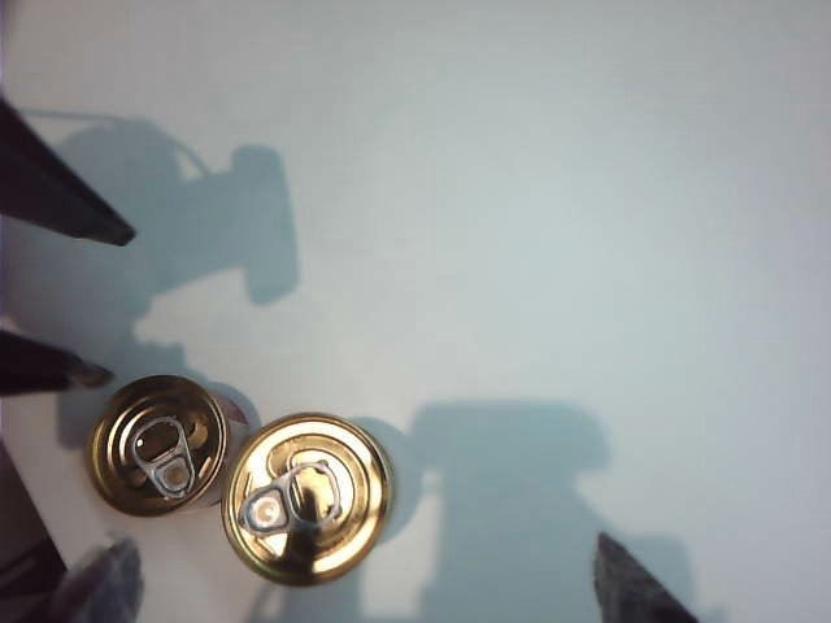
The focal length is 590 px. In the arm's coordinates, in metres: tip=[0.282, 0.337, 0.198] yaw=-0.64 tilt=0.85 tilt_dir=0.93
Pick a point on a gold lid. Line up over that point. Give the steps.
Gold lid: at (309, 483)
Going straight down, the gripper lands at: (406, 511)
Gap right in the image ≈ -0.029 m
Gap up in the image ≈ 0.011 m
Image right, in the arm's axes = (cos(yaw), sin(yaw)) = (cos(-0.64), sin(-0.64)) = (0.802, -0.597)
Image up, in the arm's axes = (-sin(yaw), cos(yaw)) = (0.597, 0.802)
Move = gap right × image right + gap up × image up = -0.029 × (0.802, -0.597) + 0.011 × (0.597, 0.802) = (-0.017, 0.026) m
New position = tip + move = (0.282, 0.337) + (-0.017, 0.026) = (0.265, 0.363) m
Distance to move = √((-0.017)² + 0.026²) = 0.031 m
Lined up before moving (within 0.02 m)? 0.031 ≥ 0.02, so no
